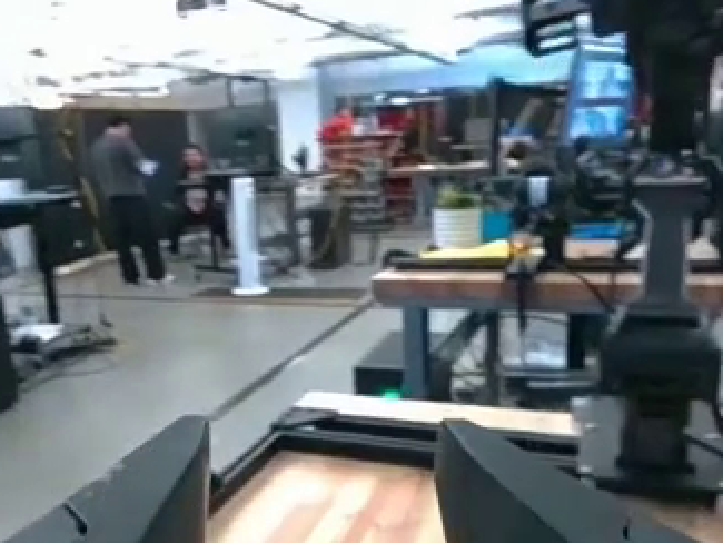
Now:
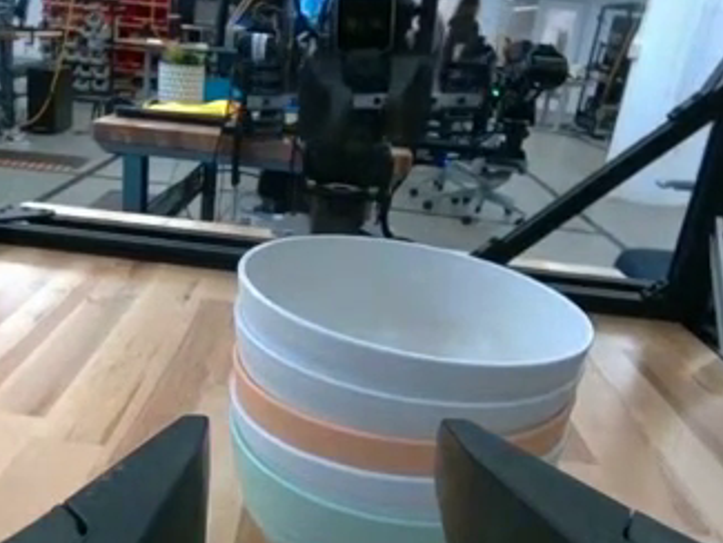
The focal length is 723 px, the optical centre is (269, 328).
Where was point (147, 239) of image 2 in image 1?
[433, 444]
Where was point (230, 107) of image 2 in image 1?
[511, 249]
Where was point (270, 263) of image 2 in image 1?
out of view
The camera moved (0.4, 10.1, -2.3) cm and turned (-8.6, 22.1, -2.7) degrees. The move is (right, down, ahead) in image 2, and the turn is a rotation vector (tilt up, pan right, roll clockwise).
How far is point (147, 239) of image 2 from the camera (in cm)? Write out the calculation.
Same point in image 1: (433, 444)
Lens distortion: small
Without the rotation = (433, 444) rotated by (8.6, -22.1, 2.7) degrees = (147, 333)
Disparity in y = 333 − 239 = 94 px
Pixels from centre = 333 − 328 = 5 px
Depth = (focal length × move down − pixels from centre × move ahead) / disparity = (723 × 10.1 − 5 × (-2.3)) / 94 = (7302.3 − (-11.5)) / 94 = 7313.8 / 94 = 77.8 cm
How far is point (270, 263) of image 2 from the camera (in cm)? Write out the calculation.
Same point in image 1: out of view, so can't triangulate
Estimated depth ≈ 34.1 cm
